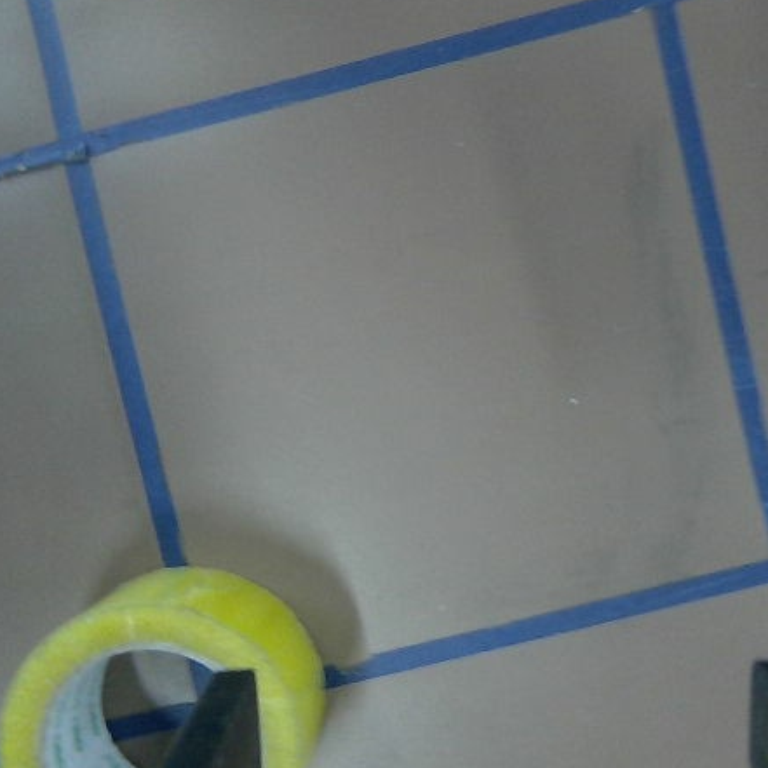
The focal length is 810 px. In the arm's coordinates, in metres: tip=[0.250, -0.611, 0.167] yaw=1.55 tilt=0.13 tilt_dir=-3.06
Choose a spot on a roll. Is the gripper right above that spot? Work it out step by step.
Roll: pixel (166, 695)
Going straight down, the gripper lands at: (476, 540)
Error right in the picture ≈ -0.133 m
Error up in the picture ≈ -0.064 m
Picture right, in the arm's axes = (cos(yaw), sin(yaw)) = (cos(1.55), sin(1.55)) = (0.021, 1.000)
Picture up, in the arm's axes = (-sin(yaw), cos(yaw)) = (-1.000, 0.021)
Move = error right * picture right + error up * picture up = -0.133 * (0.021, 1.000) + (-0.064) * (-1.000, 0.021) = (0.061, -0.134) m
New position = tip + move = (0.250, -0.611) + (0.061, -0.134) = (0.311, -0.745) m
Length of the move = sqrt(0.061^2 + (-0.134)^2) = 0.147 m
Lined up (within 0.02 m)? 0.147 >= 0.02, so no
